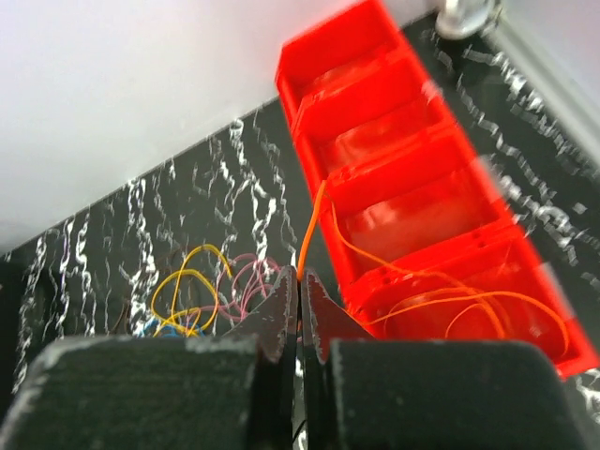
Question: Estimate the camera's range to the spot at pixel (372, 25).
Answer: 499 mm

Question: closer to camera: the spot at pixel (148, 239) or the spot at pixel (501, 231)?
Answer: the spot at pixel (501, 231)

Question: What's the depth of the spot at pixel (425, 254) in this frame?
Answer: 335 mm

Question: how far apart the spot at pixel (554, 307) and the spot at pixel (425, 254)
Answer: 106 mm

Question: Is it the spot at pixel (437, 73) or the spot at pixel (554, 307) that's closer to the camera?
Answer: the spot at pixel (554, 307)

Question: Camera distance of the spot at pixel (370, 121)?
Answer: 486 mm

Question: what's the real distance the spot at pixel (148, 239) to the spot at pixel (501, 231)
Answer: 505 mm

